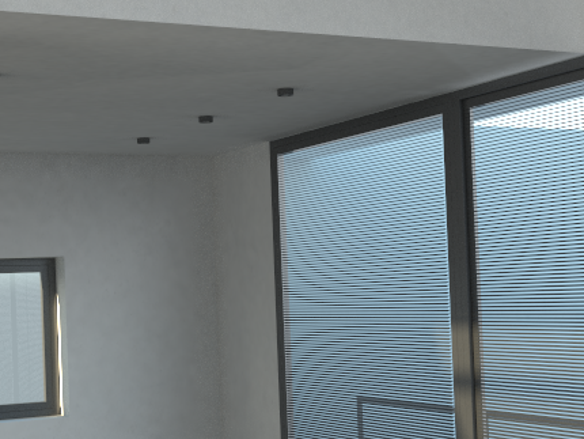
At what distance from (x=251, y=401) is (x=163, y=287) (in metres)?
1.04

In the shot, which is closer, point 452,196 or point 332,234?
point 452,196

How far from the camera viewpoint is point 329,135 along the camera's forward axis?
7342 mm

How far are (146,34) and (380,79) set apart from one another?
61.9 inches

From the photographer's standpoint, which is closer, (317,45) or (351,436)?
(317,45)

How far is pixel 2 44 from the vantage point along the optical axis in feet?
15.2

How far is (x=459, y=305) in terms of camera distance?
6.22 metres

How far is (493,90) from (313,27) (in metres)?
1.57

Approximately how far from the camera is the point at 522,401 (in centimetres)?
584

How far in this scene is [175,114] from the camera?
6655 millimetres

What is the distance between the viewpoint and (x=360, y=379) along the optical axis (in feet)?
23.1

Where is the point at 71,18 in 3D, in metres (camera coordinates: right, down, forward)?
(-0.78, -0.71, 4.27)

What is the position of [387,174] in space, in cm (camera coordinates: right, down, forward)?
(54, -25, 682)

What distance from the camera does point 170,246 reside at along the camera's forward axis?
859 centimetres

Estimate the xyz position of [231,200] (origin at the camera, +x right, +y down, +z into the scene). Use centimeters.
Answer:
(-43, -13, 850)

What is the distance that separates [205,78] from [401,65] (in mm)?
894

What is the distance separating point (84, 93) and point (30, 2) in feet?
5.49

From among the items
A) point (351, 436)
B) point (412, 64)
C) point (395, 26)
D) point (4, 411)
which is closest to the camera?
point (395, 26)

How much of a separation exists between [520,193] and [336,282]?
1.77 m

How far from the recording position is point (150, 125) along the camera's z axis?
7032 mm

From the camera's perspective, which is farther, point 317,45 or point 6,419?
point 6,419

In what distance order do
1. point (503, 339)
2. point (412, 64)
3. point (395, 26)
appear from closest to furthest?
1. point (395, 26)
2. point (412, 64)
3. point (503, 339)

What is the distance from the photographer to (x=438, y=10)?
5.01 m
